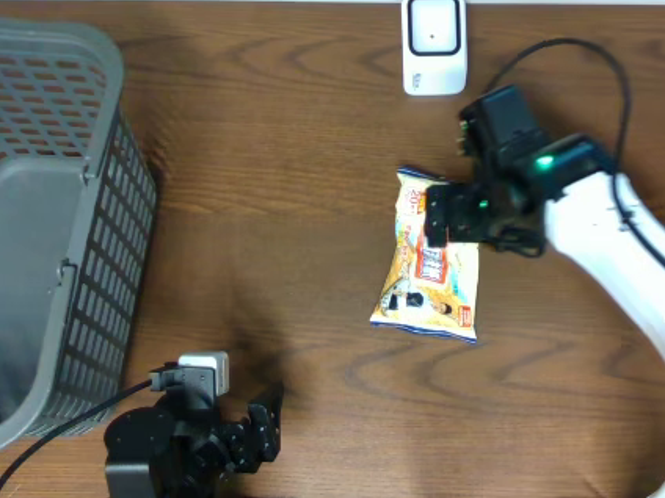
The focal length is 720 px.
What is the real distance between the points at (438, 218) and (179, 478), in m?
0.357
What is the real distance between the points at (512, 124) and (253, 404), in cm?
36.8
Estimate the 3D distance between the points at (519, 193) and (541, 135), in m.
0.085
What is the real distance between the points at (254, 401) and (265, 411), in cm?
1.8
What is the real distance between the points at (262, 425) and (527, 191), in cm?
35.2
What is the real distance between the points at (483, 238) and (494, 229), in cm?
2.7
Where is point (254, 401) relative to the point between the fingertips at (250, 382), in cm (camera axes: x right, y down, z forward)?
2.1, 0.5, -8.0
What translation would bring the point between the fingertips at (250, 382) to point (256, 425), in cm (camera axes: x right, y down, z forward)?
2.3, 2.8, -8.1
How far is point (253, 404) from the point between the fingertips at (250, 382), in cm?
8.9
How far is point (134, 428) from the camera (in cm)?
59.9
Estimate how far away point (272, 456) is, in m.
0.727
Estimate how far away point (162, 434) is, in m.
0.592
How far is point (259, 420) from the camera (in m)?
0.715
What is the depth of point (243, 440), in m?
0.695
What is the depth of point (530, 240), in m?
0.761
